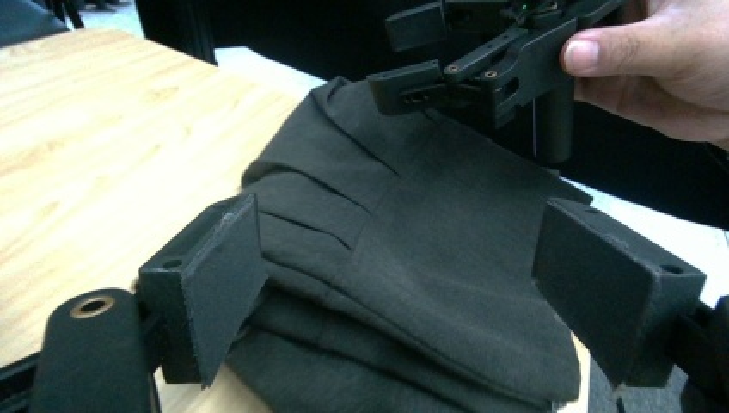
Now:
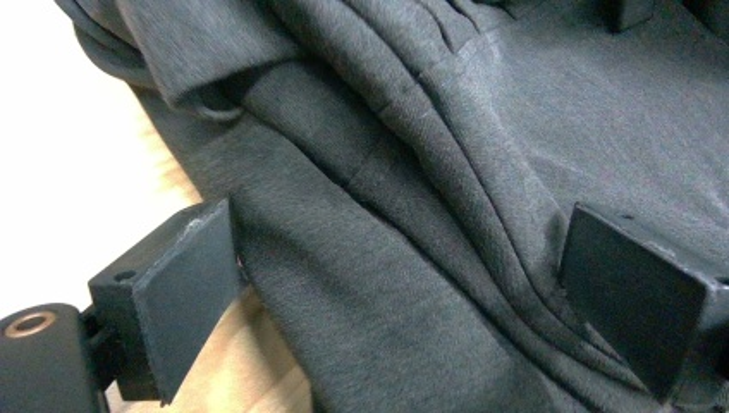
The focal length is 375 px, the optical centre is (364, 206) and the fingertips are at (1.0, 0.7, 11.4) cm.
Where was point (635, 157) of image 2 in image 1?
[488, 258]
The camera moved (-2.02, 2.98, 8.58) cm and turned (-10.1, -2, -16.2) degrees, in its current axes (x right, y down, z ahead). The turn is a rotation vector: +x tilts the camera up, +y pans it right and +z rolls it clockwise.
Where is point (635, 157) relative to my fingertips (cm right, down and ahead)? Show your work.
In image 1: (488, 258)
Lens distortion: small
Corrected for the turn = (488, 258) rotated by (10.1, 2, 16.2) degrees = (490, 227)
Disparity in x = 490 - 635 = -145 px
Pixels from centre = 490 - 364 = 126 px
Depth = (focal length × move right - pixels from centre × move ahead) / disparity = (375 × (-2.02) - 126 × 8.58) / (-145) = (-757.5 - 1081.08) / (-145) = -1838.58 / (-145) = 12.7 cm
Right of the camera = (x - centre x) × depth / focal length = (635 - 364) × 12.7 / 375 = 9.2 cm
Down from the camera = (y - centre y) × depth / focal length = (157 - 206) × 12.7 / 375 = -1.7 cm
Offset = (right, down, depth) - fingertips = (9.2, -1.7, 12.7) - (1.0, 0.7, 11.4) = (8.2, -2.4, 1.3) cm
Would the fingertips close on that exact spot? no
